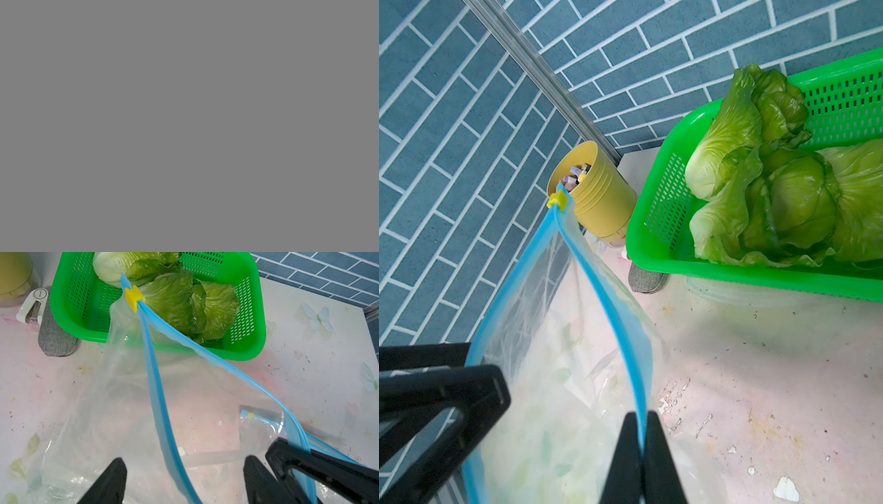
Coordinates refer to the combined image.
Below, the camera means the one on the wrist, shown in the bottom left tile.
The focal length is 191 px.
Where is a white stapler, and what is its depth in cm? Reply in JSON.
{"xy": [32, 305], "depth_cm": 34.4}
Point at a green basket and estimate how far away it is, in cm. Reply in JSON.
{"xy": [251, 346], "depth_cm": 36.5}
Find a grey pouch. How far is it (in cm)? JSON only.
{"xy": [56, 337], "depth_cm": 32.8}
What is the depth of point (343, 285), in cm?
58.4
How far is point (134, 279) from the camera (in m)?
0.377
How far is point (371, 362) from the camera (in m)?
0.598
